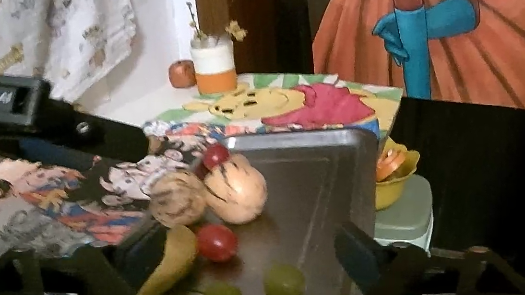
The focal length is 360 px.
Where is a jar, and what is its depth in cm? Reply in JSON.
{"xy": [212, 52], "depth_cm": 64.4}
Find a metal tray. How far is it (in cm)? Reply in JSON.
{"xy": [319, 175], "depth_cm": 35.7}
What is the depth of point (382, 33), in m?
0.78
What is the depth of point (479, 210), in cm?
83.0
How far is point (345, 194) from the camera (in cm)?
31.4
